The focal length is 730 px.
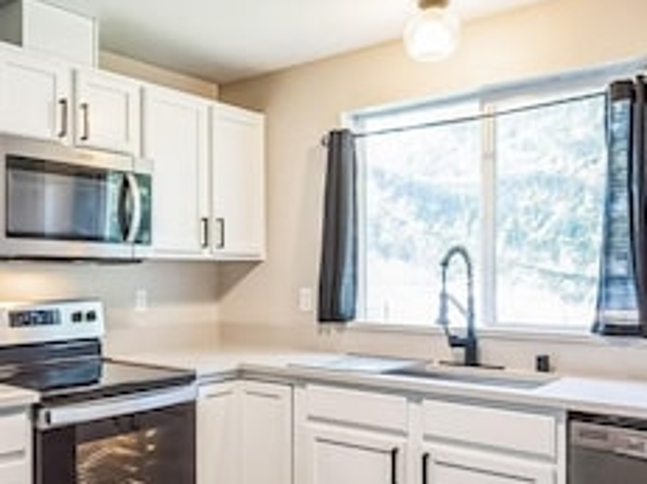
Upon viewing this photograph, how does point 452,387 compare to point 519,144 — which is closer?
point 452,387

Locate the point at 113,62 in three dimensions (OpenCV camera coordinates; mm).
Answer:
(-1017, -862, 3404)

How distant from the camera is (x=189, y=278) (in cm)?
378

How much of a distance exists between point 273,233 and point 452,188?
2.95 ft

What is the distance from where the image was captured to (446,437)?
2590 millimetres

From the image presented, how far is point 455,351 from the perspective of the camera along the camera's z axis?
3.26m

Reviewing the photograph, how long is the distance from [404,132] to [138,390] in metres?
1.78

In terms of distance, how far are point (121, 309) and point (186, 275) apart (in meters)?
0.51

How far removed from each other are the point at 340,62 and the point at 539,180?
41.9 inches

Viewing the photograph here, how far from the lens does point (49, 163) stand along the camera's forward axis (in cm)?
253

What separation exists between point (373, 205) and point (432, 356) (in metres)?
0.76

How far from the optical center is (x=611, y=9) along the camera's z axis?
10.1ft

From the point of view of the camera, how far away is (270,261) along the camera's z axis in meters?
3.81

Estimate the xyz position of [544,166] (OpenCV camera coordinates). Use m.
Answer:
(0.81, -0.29, 3.22)

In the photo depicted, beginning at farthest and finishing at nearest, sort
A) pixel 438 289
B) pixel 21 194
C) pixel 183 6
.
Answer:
pixel 438 289, pixel 183 6, pixel 21 194

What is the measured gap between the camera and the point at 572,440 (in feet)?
7.87

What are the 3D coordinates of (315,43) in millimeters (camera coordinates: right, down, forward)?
(-76, -900, 3470)

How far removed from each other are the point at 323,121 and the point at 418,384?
1.54m

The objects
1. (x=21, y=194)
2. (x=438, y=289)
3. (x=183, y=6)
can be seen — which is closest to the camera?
(x=21, y=194)

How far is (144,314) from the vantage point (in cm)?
346

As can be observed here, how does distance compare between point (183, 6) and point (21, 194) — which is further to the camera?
point (183, 6)

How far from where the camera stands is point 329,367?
9.69ft

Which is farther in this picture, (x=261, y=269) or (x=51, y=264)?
(x=261, y=269)
